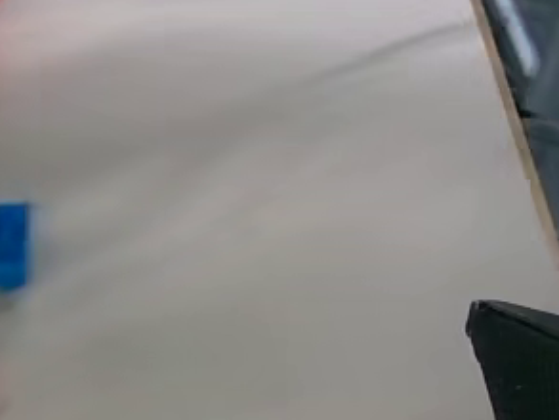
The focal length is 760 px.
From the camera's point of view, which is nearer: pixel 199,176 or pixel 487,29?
Pixel 199,176
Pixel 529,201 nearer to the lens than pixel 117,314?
No
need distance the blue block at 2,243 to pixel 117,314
Approximately 4.4 cm
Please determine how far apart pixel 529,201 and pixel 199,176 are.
Approximately 12.1 cm
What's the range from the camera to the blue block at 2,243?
Approximately 23.0 cm
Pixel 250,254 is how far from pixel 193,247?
Approximately 1.9 cm
